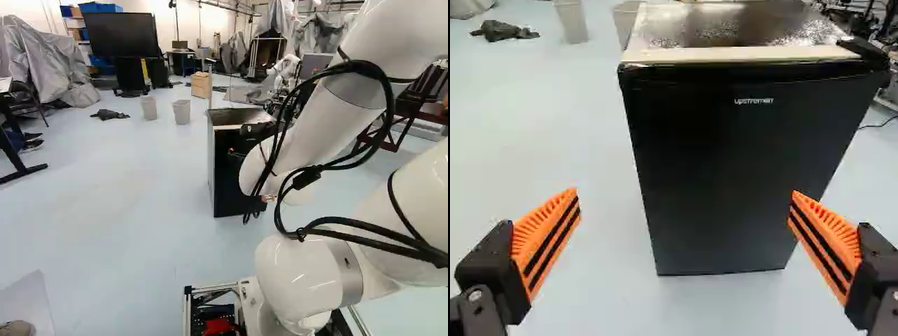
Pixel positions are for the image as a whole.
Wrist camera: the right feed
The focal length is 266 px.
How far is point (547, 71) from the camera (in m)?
2.12
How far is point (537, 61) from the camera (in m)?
2.27
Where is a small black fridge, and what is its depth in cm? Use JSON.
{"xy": [735, 161], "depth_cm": 57.9}
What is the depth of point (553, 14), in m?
3.36
